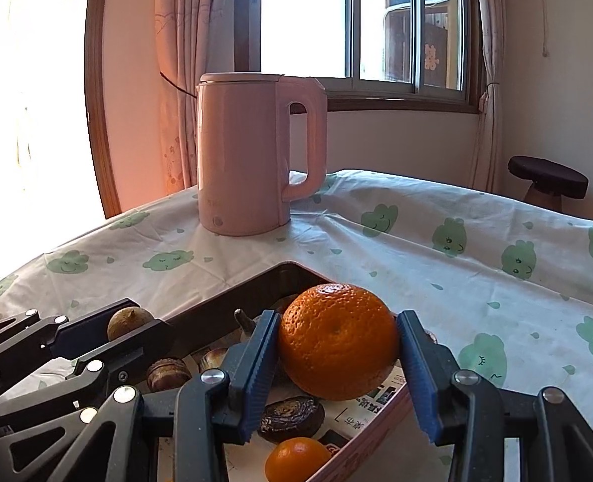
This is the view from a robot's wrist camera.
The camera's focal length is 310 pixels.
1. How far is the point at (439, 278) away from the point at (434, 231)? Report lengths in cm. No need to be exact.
8
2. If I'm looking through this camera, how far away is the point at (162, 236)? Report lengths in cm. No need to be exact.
40
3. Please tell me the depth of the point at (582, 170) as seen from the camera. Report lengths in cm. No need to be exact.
143
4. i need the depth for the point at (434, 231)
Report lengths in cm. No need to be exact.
35
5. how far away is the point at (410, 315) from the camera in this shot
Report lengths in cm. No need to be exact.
11
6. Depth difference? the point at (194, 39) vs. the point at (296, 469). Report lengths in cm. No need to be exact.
64
